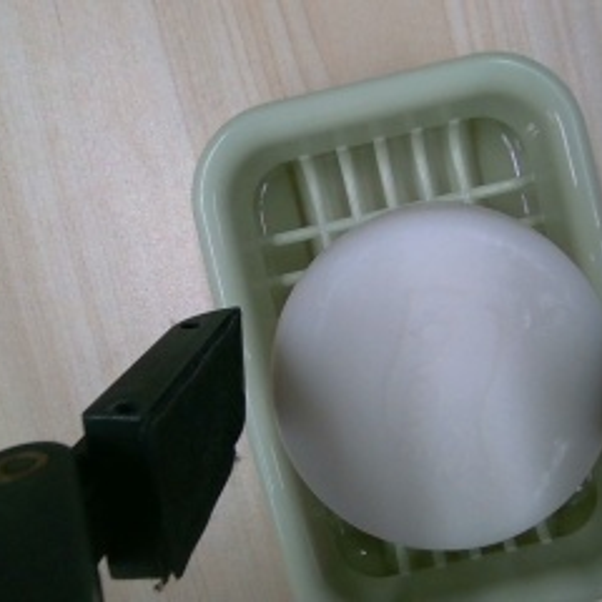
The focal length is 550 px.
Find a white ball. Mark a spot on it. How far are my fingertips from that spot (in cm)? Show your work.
Where the fingertips would meet: pixel (421, 332), depth ≈ 11.2 cm
White ball: pixel (445, 377), depth ≈ 9.5 cm
Forward = object depth − fingertip depth = 9.5 − 11.2 = -1.7 cm
Right of the fingertips ≈ 0.3 cm
Down from the fingertips ≈ 0.7 cm
Total distance = √(forward² + right² + down²) = √((-1.7)² + 0.3² + 0.7²) = 1.9 cm
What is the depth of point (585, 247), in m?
0.115
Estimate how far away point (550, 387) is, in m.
0.096
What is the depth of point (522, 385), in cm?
9.6
